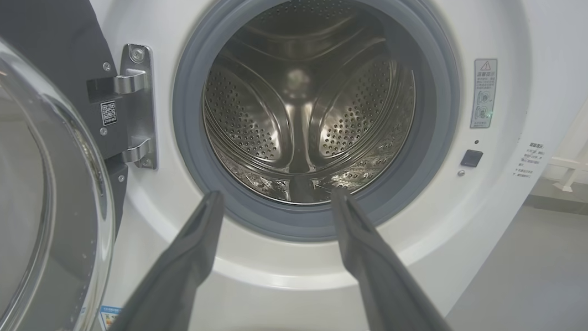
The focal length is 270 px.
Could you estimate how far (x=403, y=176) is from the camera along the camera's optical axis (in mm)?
361

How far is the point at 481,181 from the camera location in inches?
14.02

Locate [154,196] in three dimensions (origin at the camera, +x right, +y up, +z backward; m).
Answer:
(-0.175, -0.039, -0.337)

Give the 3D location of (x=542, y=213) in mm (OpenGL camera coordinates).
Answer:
(1054, -206, -1173)

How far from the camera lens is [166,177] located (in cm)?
32.6

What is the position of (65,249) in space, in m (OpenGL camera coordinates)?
(-0.162, -0.060, -0.187)

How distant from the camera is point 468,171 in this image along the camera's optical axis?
0.352 metres

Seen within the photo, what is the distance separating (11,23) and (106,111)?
0.097 meters

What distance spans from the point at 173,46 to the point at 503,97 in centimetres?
35.7

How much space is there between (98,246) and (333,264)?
330 millimetres

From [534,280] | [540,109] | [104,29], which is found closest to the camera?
[104,29]

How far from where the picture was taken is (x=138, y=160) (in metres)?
0.310

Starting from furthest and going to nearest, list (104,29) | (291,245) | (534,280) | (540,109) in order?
(534,280), (291,245), (540,109), (104,29)

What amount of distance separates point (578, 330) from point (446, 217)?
0.704 m

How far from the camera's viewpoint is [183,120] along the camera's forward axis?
290 mm

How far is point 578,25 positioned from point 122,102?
0.448m

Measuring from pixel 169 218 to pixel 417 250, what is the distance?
0.345m

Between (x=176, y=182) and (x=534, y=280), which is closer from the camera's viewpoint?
(x=176, y=182)

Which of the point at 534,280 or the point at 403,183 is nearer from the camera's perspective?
the point at 403,183

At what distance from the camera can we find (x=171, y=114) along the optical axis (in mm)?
289

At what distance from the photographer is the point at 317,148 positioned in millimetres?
647

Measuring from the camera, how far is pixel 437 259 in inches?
15.89

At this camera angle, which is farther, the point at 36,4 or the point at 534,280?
the point at 534,280
